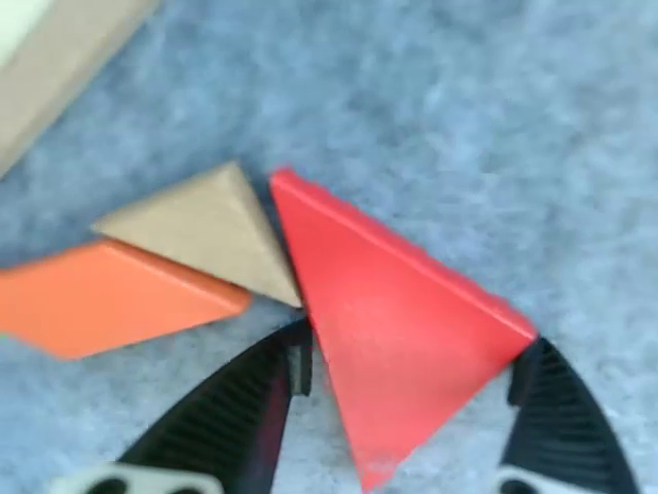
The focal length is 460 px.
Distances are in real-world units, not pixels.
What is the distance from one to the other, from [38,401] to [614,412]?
159mm

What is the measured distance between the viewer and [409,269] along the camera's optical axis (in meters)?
0.097

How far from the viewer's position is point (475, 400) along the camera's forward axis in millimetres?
122

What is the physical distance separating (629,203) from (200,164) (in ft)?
0.293

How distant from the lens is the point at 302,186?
0.303ft

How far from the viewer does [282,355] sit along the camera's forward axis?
0.104 meters

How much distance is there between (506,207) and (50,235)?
104mm

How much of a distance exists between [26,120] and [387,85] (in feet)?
0.237

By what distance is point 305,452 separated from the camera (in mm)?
136

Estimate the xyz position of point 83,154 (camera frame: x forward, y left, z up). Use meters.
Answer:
(0.101, 0.056, 0.020)

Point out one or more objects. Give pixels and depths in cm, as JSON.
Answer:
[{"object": "tan triangle", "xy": [207, 230], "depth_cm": 9.6}, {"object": "orange parallelogram", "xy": [104, 298], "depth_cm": 10.7}, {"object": "red triangle", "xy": [396, 320], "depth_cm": 10.3}]

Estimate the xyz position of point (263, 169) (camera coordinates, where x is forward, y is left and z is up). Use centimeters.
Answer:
(9.8, 1.6, 1.6)

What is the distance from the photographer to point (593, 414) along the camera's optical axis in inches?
3.42

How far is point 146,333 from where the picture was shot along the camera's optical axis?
0.363 ft

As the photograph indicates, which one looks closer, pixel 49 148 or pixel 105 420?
pixel 49 148

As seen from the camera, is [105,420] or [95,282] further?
[105,420]

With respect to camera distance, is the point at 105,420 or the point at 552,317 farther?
the point at 105,420

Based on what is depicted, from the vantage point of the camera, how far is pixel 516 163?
0.093 m
